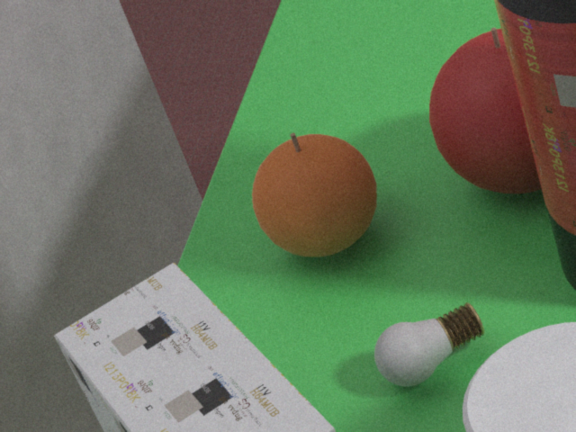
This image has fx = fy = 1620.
Distance (the bulb seen at x=424, y=345, point x=225, y=130) ... 52.8 inches
the bulb seen at x=424, y=345 distance from viewpoint ... 27.8 inches
farther from viewpoint point x=301, y=117 vs point x=541, y=114 ... Point x=301, y=117
line length point x=294, y=202 to point x=541, y=114 ... 5.9 inches
distance from camera to point x=161, y=27 ... 89.6 inches
depth of point x=148, y=38 ... 89.1 inches
distance from camera to point x=89, y=29 ... 51.1 inches
sensor-to-point x=294, y=202 distance ... 30.4 inches
